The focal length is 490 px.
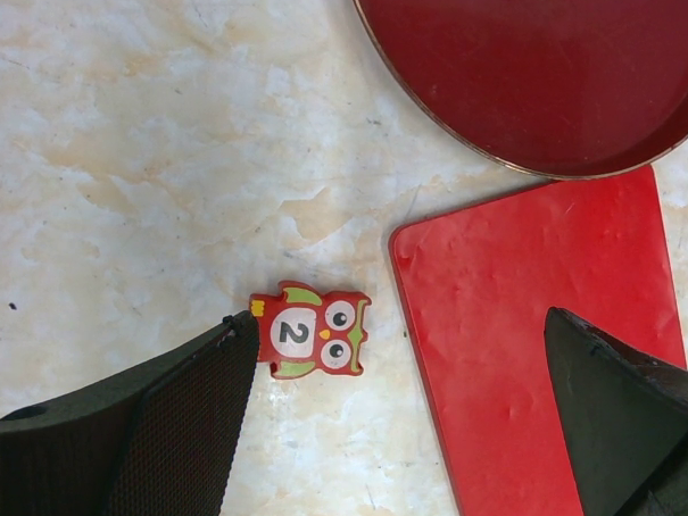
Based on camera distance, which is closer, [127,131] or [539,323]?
[127,131]

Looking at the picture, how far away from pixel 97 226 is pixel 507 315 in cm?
25.1

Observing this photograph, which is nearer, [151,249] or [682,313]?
[151,249]

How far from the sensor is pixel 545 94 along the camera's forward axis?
0.313 metres

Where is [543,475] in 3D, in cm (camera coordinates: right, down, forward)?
(14.3, 15.7, 33.7)

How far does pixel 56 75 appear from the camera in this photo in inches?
10.67

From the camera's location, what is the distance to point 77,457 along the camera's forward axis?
70mm

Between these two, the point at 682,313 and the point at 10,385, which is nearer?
the point at 10,385

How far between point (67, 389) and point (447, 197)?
0.246 metres

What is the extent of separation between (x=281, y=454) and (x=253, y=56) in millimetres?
238

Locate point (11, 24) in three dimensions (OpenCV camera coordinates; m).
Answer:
(-0.165, -0.117, 0.266)

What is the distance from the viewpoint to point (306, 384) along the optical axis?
1.014ft

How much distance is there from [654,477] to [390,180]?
9.59 inches

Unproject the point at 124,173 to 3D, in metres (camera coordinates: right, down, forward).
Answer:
(-0.118, -0.046, 0.281)

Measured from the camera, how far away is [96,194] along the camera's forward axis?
0.917ft

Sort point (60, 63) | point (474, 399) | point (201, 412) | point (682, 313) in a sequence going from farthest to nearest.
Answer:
point (682, 313) → point (474, 399) → point (60, 63) → point (201, 412)

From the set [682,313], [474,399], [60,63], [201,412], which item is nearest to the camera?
[201,412]

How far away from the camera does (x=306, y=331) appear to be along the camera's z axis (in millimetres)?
287

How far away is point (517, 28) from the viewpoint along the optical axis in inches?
12.07

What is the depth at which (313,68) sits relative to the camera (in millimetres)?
291

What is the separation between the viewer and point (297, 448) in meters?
0.312

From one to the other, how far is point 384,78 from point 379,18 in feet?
0.113

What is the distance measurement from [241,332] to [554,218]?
0.252m
